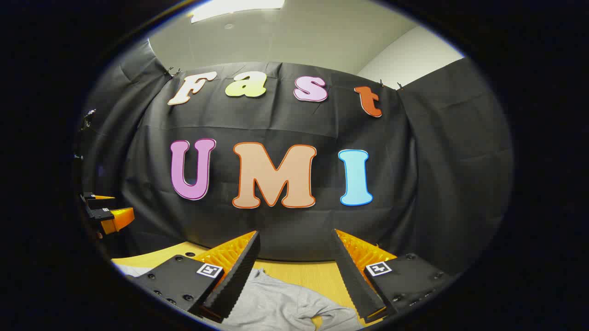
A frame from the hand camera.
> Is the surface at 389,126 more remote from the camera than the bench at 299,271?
yep
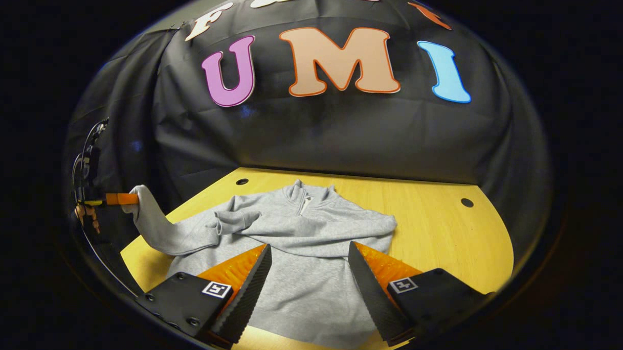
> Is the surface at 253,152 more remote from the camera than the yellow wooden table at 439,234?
yep
